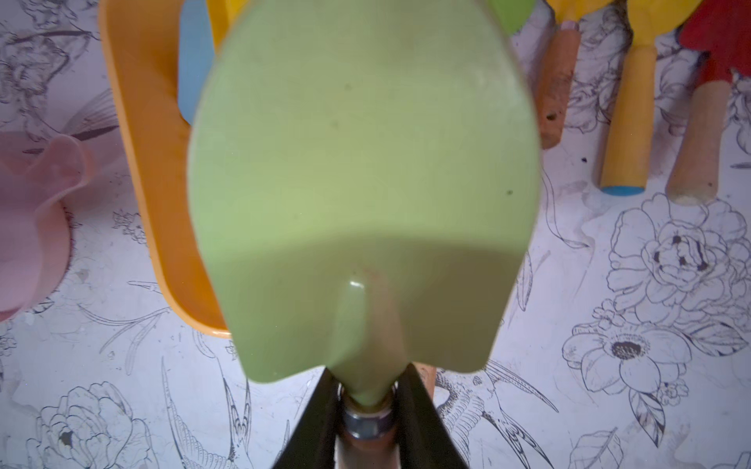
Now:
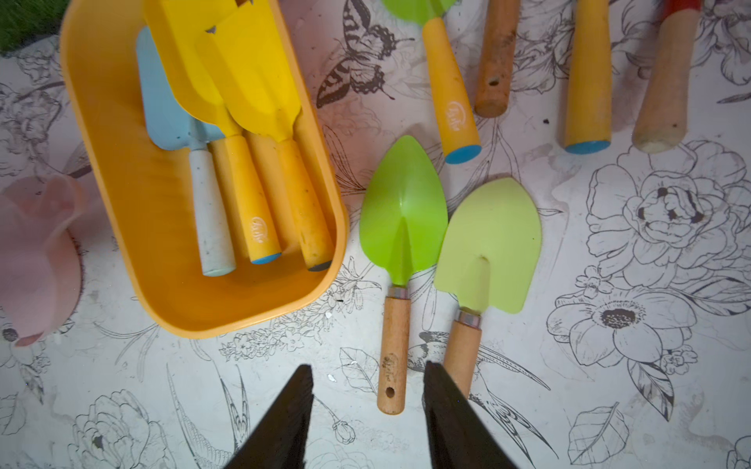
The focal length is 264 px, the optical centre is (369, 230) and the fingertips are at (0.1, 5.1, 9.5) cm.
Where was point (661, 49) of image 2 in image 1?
[696, 113]
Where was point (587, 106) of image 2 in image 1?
[629, 153]
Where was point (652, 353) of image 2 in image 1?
[651, 384]
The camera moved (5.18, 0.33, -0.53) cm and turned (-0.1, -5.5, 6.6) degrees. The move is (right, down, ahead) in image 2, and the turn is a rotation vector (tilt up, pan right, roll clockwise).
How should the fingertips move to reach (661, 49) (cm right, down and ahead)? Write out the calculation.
Same point in image 1: (696, 113)
Lens distortion: small
With the camera's turn undone = (696, 113) rotated by (0.1, 5.5, -6.6) degrees = (750, 53)
Disparity in x = 750 - 661 = 89 px
Pixels from centre = 750 - 369 = 381 px
Depth = (focal length * move right - pixels from centre * move ahead) / disparity = (264 * 5.18 - 381 * (-0.53)) / 89 = (1367.52 - (-201.93)) / 89 = 1569.45 / 89 = 17.6 cm
Right of the camera ≈ 19.6 cm
Down from the camera ≈ -11.2 cm
Offset = (right, down, depth) - fingertips = (19.6, -11.2, 17.6) - (0.1, 5.1, 9.5) = (19.5, -16.3, 8.1) cm
Would closing now pinch that exact spot? no
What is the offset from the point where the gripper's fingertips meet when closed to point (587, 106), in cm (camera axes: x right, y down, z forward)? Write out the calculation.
Same point in image 1: (629, 153)
Lens distortion: small
With the camera's turn undone = (629, 153) rotated by (0.1, 5.5, -6.6) degrees = (672, 110)
Disparity in x = 672 - 587 = 85 px
Pixels from centre = 672 - 369 = 303 px
Depth = (focal length * move right - pixels from centre * move ahead) / disparity = (264 * 5.18 - 303 * (-0.53)) / 85 = (1367.52 - (-160.59)) / 85 = 1528.11 / 85 = 18.0 cm
Right of the camera ≈ 14.9 cm
Down from the camera ≈ -7.9 cm
Offset = (right, down, depth) - fingertips = (14.9, -7.9, 18.0) - (0.1, 5.1, 9.5) = (14.8, -13.0, 8.5) cm
Would closing now pinch that exact spot? no
